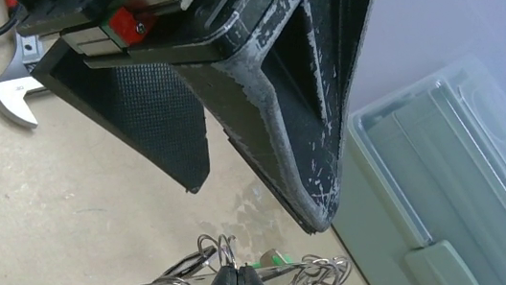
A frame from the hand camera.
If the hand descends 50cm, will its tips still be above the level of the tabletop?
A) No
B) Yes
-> A
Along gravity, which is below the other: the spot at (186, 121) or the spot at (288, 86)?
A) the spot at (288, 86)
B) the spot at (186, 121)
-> B
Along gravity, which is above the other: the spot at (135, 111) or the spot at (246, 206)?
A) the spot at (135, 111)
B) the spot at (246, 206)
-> A
